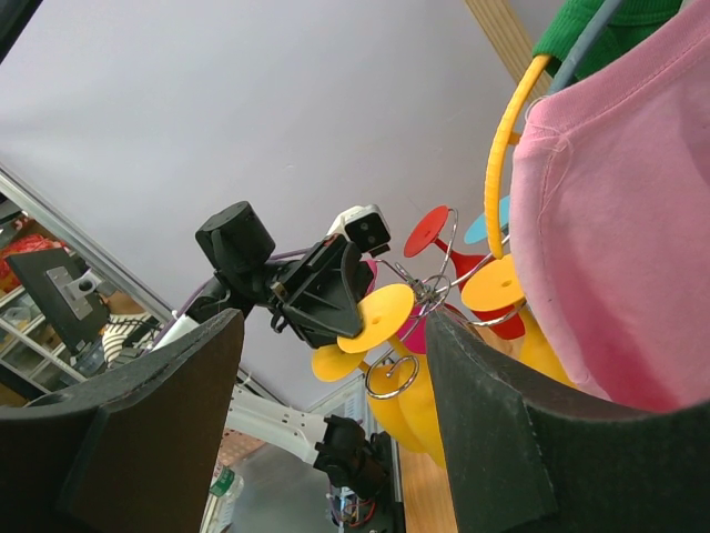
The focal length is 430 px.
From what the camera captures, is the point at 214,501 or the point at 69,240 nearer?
the point at 69,240

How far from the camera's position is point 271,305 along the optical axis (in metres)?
0.467

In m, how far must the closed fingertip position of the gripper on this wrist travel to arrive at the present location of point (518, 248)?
0.119

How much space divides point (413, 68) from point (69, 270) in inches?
32.30

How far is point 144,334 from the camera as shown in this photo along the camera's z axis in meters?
1.109

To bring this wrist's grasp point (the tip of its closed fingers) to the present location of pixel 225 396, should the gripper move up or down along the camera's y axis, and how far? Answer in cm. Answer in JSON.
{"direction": "down", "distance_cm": 2.1}

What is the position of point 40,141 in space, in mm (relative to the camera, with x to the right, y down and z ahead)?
(-584, -229, 800)

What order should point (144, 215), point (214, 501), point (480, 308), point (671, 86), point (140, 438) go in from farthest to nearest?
point (214, 501) > point (144, 215) > point (480, 308) > point (671, 86) > point (140, 438)

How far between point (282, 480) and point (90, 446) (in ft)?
3.260

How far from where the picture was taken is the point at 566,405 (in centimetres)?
7.0

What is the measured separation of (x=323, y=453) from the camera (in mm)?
659

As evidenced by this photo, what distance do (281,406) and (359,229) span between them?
369 mm

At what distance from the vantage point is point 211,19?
2.315 feet

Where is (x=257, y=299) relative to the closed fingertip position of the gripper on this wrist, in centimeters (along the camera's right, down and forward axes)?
(-9.9, 2.1, 33.9)

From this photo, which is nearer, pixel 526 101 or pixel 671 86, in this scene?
pixel 671 86

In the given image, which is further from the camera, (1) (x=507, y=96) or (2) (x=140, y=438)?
(1) (x=507, y=96)

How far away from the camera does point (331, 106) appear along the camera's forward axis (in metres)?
0.761

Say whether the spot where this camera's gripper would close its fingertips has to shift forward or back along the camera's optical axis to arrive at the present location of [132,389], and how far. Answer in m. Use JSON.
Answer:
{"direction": "back", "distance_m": 0.069}

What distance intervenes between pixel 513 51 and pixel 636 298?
20.39 inches

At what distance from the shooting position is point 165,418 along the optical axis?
3.48 inches

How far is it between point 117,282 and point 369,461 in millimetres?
627

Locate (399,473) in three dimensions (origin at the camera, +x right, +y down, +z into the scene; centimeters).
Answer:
(8.2, 35.6, 72.8)

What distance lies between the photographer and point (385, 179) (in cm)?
81.7

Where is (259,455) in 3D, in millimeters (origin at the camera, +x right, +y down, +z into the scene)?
(-234, 484, 1083)

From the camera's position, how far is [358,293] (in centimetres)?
42.5

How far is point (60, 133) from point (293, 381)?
0.709m

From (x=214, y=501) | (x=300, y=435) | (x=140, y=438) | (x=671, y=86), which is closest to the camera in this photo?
(x=140, y=438)
